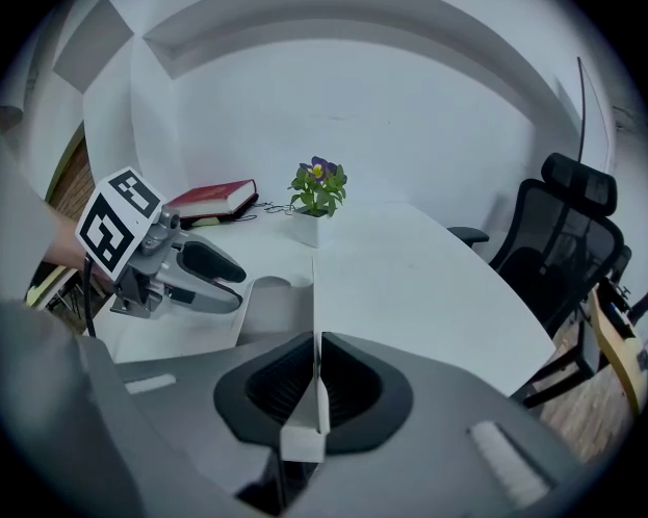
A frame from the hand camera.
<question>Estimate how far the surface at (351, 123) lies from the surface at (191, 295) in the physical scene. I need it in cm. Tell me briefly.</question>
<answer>~56.1 cm</answer>
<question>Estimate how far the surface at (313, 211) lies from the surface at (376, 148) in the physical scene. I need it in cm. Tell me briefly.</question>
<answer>~35.1 cm</answer>
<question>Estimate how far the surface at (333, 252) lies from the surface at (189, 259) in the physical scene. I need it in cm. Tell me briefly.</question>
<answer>~22.7 cm</answer>
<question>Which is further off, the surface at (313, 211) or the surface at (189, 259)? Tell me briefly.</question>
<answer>The surface at (313, 211) sits farther back.</answer>
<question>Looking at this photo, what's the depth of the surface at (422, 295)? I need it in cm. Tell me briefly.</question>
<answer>It's roughly 19.4 cm from the lens.</answer>
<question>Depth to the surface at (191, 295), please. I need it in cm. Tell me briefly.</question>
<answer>It's 12.8 cm away.</answer>
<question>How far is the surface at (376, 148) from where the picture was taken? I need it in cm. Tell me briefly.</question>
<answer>Somewhere near 42.8 cm.</answer>
